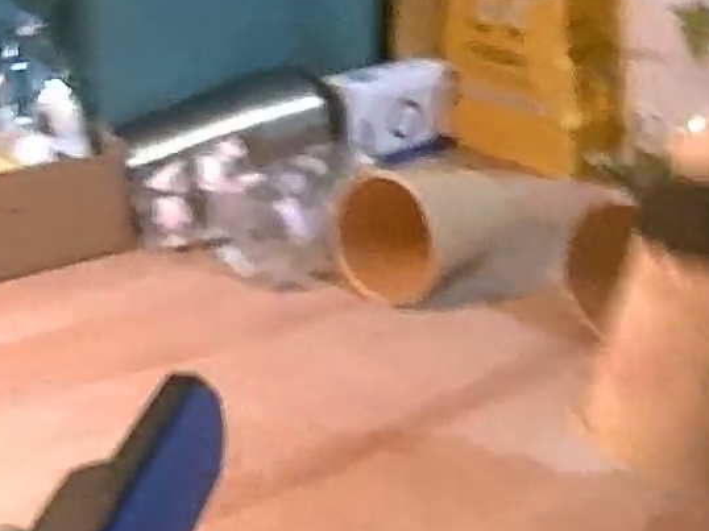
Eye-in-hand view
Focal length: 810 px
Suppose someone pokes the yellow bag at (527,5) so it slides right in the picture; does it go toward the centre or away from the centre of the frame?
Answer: Away from the centre
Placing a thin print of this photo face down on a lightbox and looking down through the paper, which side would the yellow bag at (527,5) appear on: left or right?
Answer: Left
